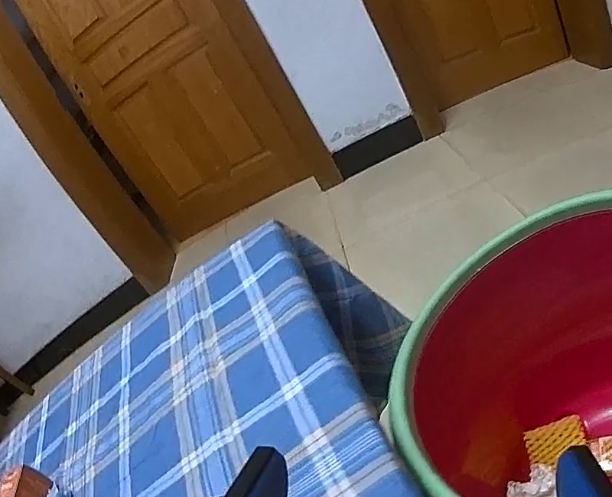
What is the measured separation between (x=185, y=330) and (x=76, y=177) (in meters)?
1.641

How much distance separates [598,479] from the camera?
0.075 metres

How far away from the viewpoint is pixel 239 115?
1.946 metres

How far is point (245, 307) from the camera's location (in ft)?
1.248

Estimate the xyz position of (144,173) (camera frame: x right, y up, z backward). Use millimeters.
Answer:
(-768, 370, -2114)

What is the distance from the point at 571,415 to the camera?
1.242 feet

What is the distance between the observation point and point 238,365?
1.063 ft

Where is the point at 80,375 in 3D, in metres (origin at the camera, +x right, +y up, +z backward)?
(-0.264, -0.128, -0.479)

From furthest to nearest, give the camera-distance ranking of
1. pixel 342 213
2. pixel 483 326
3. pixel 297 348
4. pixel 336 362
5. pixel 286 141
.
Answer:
pixel 286 141 > pixel 342 213 > pixel 483 326 > pixel 297 348 > pixel 336 362

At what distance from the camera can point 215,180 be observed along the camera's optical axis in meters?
2.124

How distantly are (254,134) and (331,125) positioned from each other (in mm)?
387

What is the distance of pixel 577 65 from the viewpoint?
1789 millimetres

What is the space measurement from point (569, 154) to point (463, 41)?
84.7cm

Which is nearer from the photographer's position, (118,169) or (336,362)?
(336,362)

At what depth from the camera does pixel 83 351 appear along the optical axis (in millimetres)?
2093

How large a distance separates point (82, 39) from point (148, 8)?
0.340 meters

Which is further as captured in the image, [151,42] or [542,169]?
[151,42]
